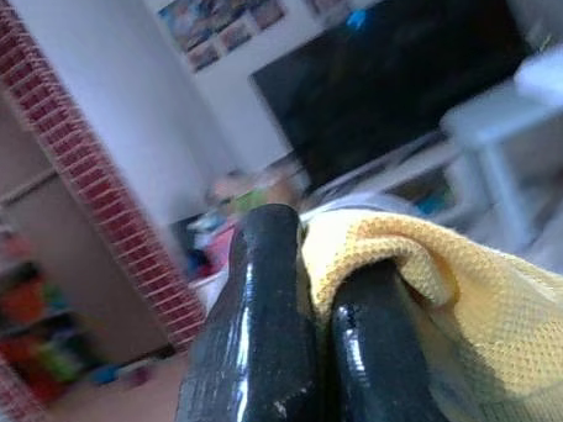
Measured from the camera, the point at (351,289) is 6.9 cm away.
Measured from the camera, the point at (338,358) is 6.2 cm away.
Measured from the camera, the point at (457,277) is 7.9 cm away.
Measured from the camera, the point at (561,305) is 8.2 cm away.
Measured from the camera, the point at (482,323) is 7.9 cm away.
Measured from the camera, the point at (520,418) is 7.6 cm away.
